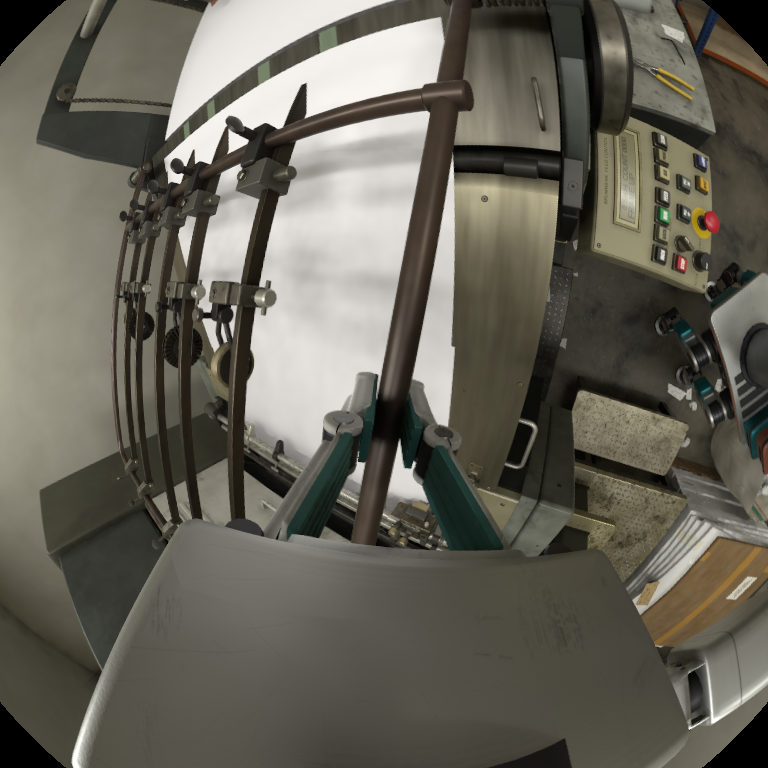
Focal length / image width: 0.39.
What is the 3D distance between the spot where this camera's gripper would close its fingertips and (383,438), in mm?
23

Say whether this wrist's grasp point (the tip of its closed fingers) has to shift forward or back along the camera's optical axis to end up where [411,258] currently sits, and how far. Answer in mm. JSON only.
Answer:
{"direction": "back", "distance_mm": 35}

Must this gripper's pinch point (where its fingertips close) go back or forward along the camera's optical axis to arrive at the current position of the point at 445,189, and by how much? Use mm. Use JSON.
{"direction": "back", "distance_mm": 41}

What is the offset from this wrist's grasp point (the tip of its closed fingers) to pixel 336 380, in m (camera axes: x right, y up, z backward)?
(-0.089, 0.019, -0.374)

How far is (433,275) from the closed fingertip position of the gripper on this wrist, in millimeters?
223

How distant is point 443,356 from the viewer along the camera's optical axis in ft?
1.29

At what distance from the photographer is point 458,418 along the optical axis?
438 mm

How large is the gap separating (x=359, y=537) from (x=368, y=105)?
0.920ft

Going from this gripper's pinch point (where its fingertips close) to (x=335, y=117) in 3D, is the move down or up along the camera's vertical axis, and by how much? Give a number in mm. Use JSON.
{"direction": "up", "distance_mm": 201}

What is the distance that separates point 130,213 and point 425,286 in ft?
2.59

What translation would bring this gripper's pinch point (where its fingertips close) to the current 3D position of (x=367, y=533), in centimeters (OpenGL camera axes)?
(-1.2, -7.9, 0.3)

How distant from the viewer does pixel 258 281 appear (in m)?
0.23

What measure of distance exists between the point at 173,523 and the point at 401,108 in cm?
63.6

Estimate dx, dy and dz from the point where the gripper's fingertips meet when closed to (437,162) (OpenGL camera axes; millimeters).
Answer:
(25, 127, 48)

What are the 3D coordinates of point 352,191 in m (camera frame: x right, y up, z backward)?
(-0.039, 0.240, -0.321)

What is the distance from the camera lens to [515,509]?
48.6 centimetres

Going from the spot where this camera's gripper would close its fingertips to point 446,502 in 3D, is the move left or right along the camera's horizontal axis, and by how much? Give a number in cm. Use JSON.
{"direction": "right", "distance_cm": 2.1}

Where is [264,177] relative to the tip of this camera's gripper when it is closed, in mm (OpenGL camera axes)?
(-100, 181, -20)

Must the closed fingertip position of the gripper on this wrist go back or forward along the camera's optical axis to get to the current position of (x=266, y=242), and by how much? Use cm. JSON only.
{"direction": "forward", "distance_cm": 5.1}

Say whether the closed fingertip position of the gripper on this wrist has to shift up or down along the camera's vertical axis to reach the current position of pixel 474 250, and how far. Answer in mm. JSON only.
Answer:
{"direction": "up", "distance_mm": 157}
